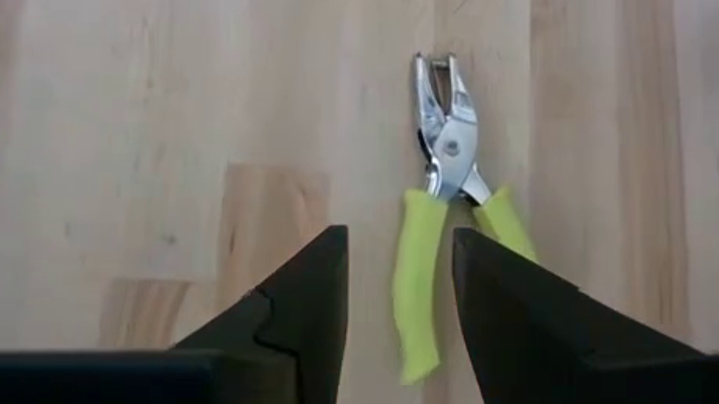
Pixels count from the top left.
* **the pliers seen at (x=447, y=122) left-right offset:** Right: 3 cm
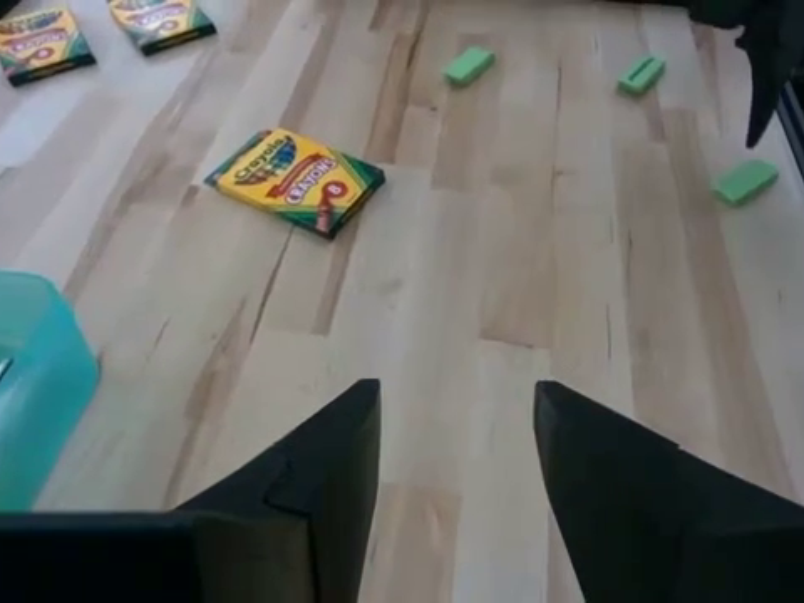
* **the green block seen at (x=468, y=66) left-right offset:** Right: 4 cm
